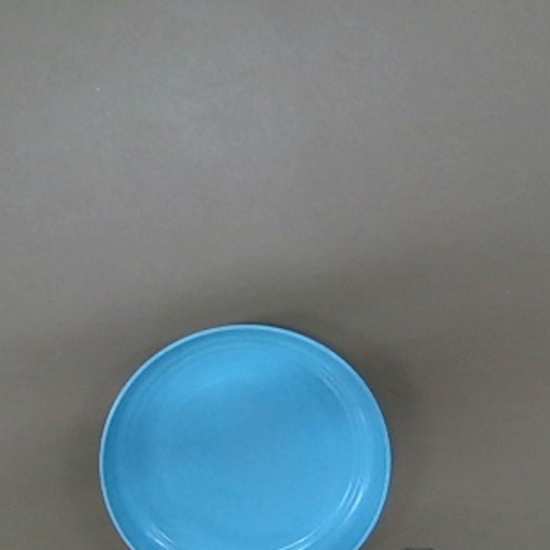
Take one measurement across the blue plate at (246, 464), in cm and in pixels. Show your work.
Physical size ≈ 19.6 cm
Opposite edges: (101, 462), (390, 462)
Size in the image = 390 - 101 = 289 px
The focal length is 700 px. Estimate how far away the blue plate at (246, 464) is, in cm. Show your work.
Depth = focal length × physical size / size in the image = 700 × 19.6 / 289 = 47.5 cm
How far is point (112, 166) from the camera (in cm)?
46.7
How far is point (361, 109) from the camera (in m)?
0.466
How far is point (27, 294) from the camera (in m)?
0.478
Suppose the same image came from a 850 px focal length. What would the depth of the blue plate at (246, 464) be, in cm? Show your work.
Depth = focal length × physical size / size in the image = 850 × 19.6 / 289 = 57.6 cm
